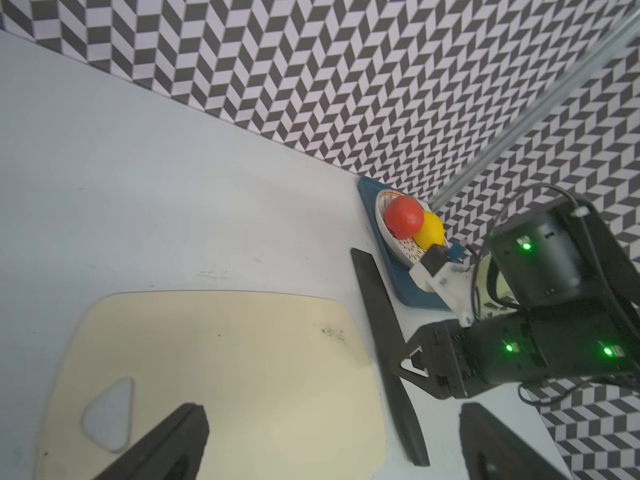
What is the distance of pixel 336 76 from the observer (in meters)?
0.484

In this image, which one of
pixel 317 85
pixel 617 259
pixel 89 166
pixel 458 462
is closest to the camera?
pixel 617 259

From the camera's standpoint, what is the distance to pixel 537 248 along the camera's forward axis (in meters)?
0.191

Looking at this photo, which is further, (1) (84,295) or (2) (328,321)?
(2) (328,321)

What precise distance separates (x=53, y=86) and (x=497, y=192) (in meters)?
0.906

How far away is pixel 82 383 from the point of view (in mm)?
187

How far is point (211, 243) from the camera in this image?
1.056 feet

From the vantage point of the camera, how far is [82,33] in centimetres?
34.0

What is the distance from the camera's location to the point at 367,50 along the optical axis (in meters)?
0.466

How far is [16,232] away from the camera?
0.213 meters

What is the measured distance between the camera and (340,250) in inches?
18.54

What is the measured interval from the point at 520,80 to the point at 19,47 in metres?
0.859

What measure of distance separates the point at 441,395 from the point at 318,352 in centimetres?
13.4

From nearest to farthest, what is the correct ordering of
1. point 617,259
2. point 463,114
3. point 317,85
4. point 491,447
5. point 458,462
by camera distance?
point 491,447 → point 617,259 → point 458,462 → point 317,85 → point 463,114

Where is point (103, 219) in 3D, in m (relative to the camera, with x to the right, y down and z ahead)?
(-0.221, -0.019, 0.261)

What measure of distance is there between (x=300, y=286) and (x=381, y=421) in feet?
0.588

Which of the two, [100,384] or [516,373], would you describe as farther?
[516,373]

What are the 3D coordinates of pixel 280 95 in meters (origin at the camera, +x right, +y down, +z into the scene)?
(-0.071, -0.239, 0.480)

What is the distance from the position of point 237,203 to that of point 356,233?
0.796 feet

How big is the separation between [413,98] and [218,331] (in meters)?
0.550

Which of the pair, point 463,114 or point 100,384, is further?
point 463,114

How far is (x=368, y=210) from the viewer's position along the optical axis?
60.2cm

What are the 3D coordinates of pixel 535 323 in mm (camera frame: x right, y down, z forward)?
(160, 59, 209)
